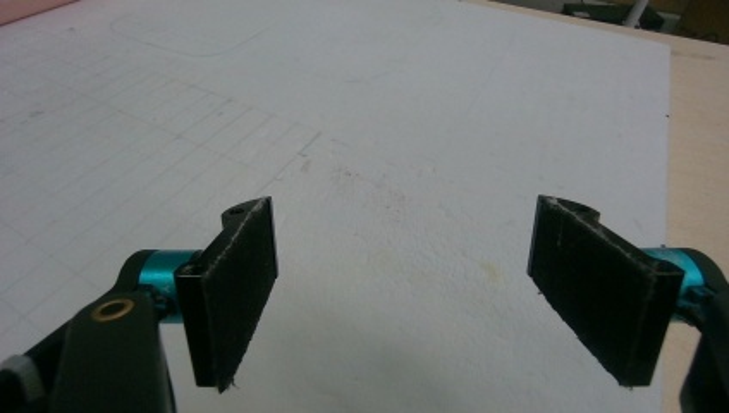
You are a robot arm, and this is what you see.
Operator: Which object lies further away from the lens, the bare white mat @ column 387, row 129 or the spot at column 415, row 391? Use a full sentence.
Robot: Comparing the bare white mat @ column 387, row 129 with the spot at column 415, row 391, the object at greater depth is the bare white mat @ column 387, row 129.
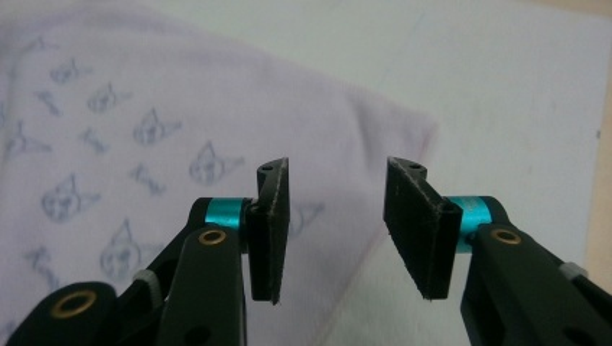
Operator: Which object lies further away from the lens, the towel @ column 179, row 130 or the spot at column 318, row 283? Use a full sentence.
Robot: Comparing the towel @ column 179, row 130 with the spot at column 318, row 283, the object at greater depth is the towel @ column 179, row 130.
